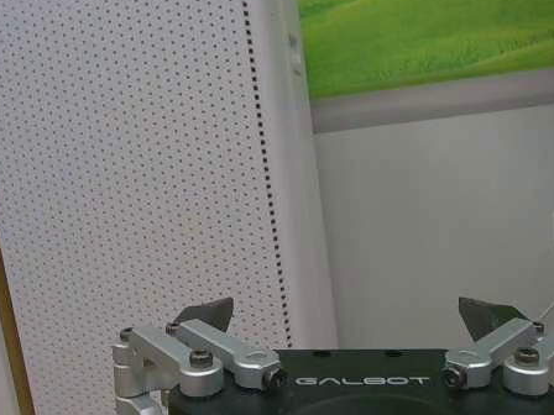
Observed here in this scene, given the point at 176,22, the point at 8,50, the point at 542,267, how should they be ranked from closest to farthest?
the point at 176,22 → the point at 8,50 → the point at 542,267

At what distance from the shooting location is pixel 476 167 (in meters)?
1.131

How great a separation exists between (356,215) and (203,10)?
0.661 metres

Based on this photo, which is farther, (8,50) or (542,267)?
(542,267)

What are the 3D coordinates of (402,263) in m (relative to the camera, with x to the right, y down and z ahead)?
(0.319, 0.143, 1.222)

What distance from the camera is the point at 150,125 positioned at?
799 millimetres

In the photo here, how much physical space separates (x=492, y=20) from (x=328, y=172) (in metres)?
0.523

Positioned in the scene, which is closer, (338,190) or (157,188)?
(157,188)

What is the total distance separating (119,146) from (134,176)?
5.4cm

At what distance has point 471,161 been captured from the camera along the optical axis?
1.132 metres

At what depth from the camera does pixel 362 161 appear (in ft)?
3.940

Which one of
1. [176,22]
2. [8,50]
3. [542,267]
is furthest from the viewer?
[542,267]

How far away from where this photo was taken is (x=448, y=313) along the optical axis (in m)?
1.211

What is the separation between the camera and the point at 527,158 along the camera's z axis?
3.599 feet

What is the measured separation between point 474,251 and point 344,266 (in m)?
0.327

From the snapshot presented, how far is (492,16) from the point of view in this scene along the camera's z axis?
1.062m

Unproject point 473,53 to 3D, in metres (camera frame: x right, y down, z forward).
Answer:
(0.454, -0.358, 1.088)

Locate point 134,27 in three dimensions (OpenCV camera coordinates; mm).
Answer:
(-222, -282, 777)

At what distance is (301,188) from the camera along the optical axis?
0.860 meters

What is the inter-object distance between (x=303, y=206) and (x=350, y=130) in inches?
15.80

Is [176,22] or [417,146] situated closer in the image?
[176,22]

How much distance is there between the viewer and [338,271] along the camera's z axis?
126.7cm

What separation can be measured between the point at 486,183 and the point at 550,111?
0.218 m
